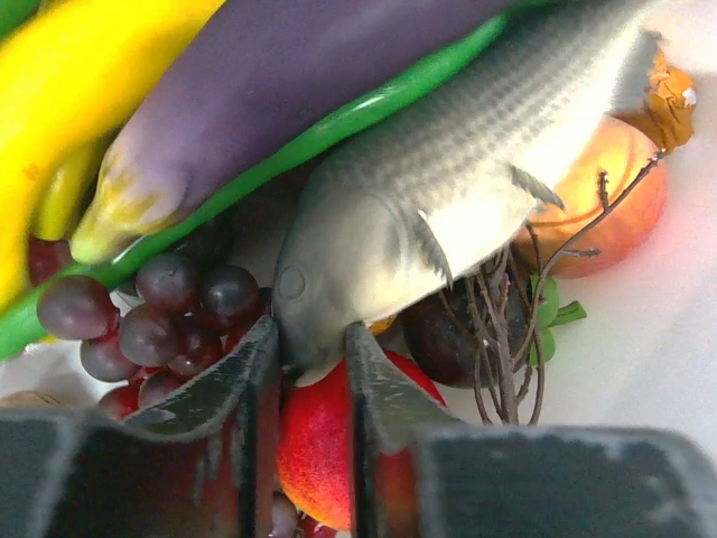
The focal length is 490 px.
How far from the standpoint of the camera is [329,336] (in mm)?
135

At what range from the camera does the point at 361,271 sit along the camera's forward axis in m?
0.130

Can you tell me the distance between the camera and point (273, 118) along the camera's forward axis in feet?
0.402

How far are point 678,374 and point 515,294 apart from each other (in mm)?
56

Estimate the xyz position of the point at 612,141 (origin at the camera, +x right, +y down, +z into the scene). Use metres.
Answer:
(0.097, -0.049, 0.189)

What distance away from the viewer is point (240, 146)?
0.409 ft

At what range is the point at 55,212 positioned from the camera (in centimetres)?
14.7

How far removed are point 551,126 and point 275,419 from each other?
108 mm

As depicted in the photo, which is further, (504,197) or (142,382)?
(142,382)

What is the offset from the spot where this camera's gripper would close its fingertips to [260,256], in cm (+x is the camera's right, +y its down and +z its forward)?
(-2.7, -2.4, 4.7)

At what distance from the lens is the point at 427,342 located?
0.641ft

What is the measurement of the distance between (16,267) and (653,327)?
0.217 m

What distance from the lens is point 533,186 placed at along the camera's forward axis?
0.439 feet

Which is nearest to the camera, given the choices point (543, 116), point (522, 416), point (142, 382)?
point (543, 116)

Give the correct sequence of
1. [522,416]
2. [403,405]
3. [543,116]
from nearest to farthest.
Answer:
[403,405]
[543,116]
[522,416]

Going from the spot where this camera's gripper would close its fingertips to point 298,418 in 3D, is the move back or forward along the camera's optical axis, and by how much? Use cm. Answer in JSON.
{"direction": "forward", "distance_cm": 3.1}

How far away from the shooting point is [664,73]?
0.669 feet

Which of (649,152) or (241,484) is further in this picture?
(649,152)

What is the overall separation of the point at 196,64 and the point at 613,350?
0.566 feet

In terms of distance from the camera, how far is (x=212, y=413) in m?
0.077

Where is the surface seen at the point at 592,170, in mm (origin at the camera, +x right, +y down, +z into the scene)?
(88, -37, 187)

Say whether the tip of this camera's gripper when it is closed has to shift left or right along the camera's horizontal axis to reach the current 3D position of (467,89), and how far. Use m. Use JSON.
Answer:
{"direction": "right", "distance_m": 0.042}

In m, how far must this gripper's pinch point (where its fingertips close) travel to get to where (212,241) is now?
0.053

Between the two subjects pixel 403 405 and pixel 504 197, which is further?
pixel 504 197

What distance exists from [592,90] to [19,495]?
0.144 m

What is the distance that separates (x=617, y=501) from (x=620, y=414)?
153 millimetres

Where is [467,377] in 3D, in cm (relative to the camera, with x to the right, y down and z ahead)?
(4.3, 4.3, 19.5)
